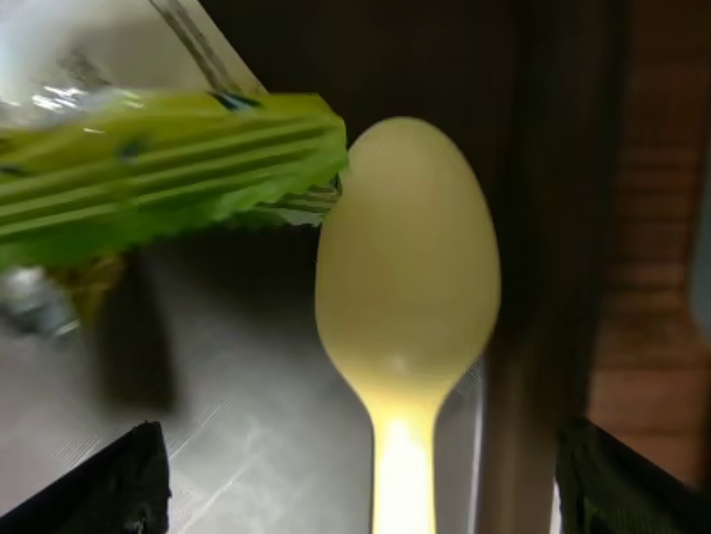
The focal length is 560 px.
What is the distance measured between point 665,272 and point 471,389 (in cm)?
4.7

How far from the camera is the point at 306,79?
9.4cm

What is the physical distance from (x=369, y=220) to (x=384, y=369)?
1.06 inches

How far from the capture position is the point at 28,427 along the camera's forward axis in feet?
0.325

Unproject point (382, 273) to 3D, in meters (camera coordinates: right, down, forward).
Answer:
(0.005, 0.001, 0.094)

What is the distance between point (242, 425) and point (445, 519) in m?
0.048

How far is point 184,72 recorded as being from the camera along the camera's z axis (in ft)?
0.287

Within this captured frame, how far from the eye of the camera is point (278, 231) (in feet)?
0.324

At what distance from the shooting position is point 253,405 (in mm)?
105

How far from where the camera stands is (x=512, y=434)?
0.375 feet

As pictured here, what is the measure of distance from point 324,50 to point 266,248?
3.5 centimetres

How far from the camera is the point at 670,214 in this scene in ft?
0.364

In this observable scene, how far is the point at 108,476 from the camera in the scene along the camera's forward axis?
7.8cm

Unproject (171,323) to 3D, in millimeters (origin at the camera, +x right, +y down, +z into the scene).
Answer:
(-33, 10, 99)

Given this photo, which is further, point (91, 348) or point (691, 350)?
point (691, 350)

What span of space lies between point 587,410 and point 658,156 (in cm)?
5.4

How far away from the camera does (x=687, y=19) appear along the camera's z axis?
0.337 ft

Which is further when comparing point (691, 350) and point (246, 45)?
point (691, 350)

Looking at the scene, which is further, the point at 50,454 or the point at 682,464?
the point at 682,464

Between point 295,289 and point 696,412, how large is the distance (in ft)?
0.307

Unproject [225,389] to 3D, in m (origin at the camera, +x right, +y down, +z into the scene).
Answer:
(-0.024, 0.023, 0.103)
